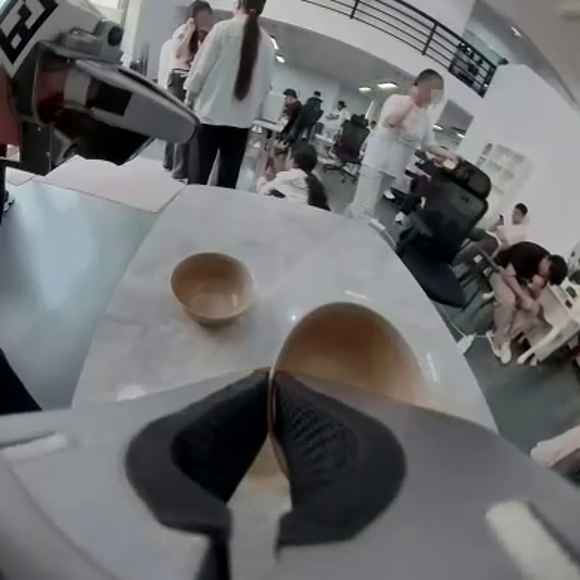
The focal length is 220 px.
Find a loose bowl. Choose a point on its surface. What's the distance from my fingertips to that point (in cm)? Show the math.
Where the fingertips would meet: pixel (257, 366), depth ≈ 10.7 cm
Loose bowl: pixel (212, 288), depth ≈ 34.4 cm
Ahead = object depth - fingertip depth = 34.4 - 10.7 = 23.7 cm
Right of the fingertips ≈ -8.6 cm
Down from the fingertips ≈ -1.0 cm
Straight-line distance = √(ahead² + right² + down²) = √(23.7² + (-8.6)² + (-1.0)²) = 25.2 cm
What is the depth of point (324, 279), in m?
0.458
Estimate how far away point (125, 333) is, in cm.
25.5
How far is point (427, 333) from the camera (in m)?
0.428
